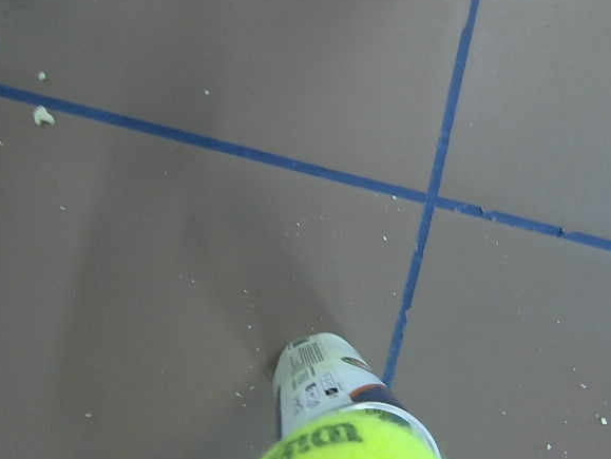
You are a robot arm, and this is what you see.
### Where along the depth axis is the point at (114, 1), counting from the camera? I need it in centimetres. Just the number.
42.8

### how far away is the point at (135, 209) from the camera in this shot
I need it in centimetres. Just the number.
42.2

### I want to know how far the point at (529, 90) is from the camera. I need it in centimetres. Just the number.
45.3

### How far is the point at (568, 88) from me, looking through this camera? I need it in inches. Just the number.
18.0

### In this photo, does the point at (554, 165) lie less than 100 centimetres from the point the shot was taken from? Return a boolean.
true

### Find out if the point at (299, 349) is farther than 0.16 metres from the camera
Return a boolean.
true

